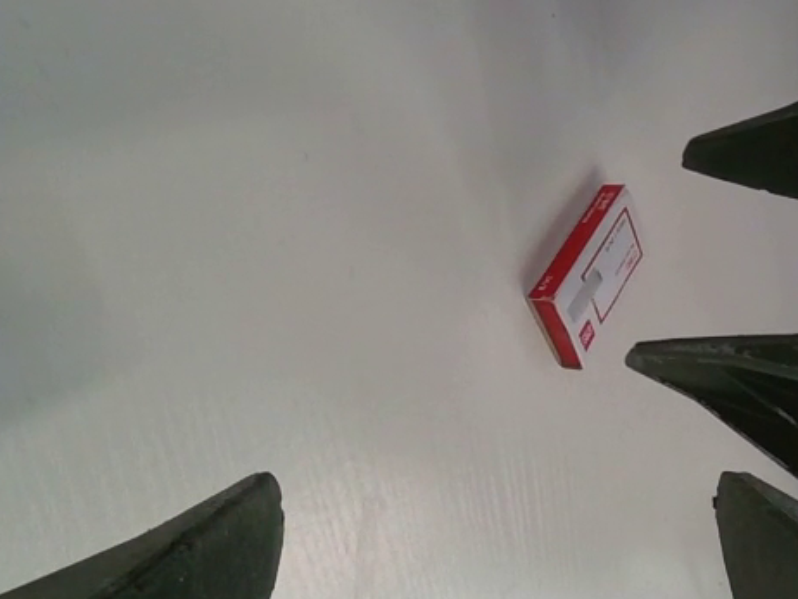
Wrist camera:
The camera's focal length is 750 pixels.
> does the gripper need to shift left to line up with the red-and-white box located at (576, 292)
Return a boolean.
False
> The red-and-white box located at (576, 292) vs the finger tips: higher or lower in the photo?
Higher
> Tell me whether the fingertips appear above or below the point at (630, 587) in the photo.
Above
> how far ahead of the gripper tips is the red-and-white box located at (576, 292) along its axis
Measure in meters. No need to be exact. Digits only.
0.13
